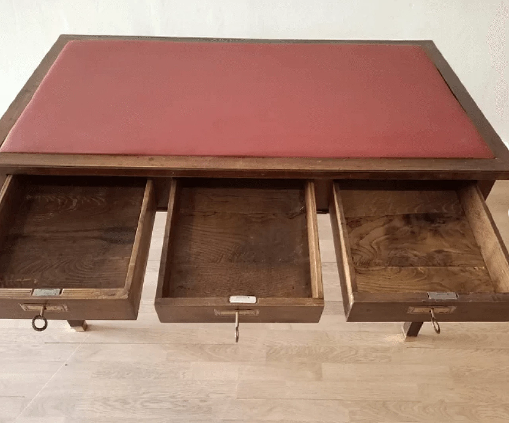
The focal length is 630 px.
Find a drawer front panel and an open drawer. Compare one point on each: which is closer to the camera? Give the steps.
Drawer front panel: pixel (244, 318), depth ~ 139.9 cm
Open drawer: pixel (241, 252), depth ~ 156.2 cm
Compare the depths: 139.9 < 156.2
Answer: drawer front panel
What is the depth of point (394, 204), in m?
1.63
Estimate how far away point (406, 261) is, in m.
1.52
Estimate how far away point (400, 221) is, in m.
1.59
